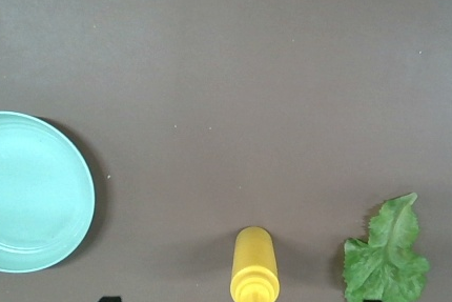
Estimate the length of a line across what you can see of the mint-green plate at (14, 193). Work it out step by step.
True size ~ 19.7 cm
Opposite edges: (14, 113), (14, 272)
Size in the image = 272 - 113 = 159 px
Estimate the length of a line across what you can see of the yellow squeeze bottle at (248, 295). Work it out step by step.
True size ~ 4.2 cm
Opposite edges: (231, 294), (275, 297)
Size in the image = sqrt((275 - 231)**2 + (297 - 294)**2) = 44 px
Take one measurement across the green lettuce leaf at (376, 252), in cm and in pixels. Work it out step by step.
True size ~ 8.6 cm
Opposite edges: (344, 254), (412, 251)
Size in the image = sqrt((412 - 344)**2 + (254 - 251)**2) = 68 px
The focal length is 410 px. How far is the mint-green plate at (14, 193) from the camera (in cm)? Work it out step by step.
Depth = focal length * true size / size in the image = 410 * 19.7 / 159 = 50.8 cm
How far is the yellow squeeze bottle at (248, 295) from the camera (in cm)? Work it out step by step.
Depth = focal length * true size / size in the image = 410 * 4.2 / 44 = 39.1 cm
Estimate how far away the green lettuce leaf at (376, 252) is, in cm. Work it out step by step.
Depth = focal length * true size / size in the image = 410 * 8.6 / 68 = 51.9 cm
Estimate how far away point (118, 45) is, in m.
0.49
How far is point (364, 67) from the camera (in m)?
0.51
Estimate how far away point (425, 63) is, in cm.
50.8
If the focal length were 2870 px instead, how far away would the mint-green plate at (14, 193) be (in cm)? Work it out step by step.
Depth = focal length * true size / size in the image = 2870 * 19.7 / 159 = 355.6 cm
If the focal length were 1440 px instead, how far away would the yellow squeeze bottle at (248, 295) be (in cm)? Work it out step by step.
Depth = focal length * true size / size in the image = 1440 * 4.2 / 44 = 137.5 cm
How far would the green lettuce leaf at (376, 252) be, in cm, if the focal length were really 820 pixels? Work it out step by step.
Depth = focal length * true size / size in the image = 820 * 8.6 / 68 = 103.7 cm
